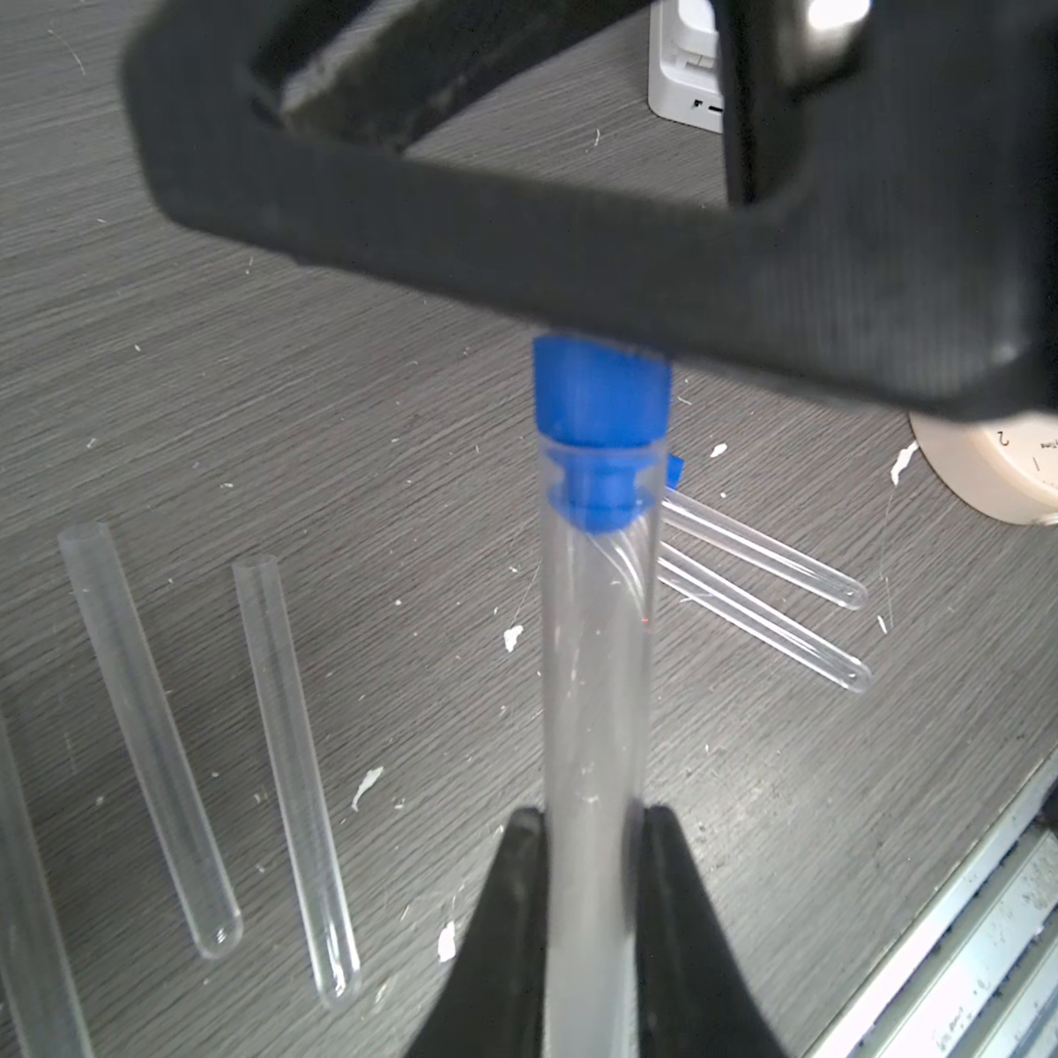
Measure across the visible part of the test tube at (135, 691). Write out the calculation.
Real size ≈ 15.7 cm
Edges: (78, 524), (226, 954)
Apparent size = √((226 - 78)² + (954 - 524)²) = 455 px
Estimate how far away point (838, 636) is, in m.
0.290
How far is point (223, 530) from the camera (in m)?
0.240
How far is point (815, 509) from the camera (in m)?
0.308
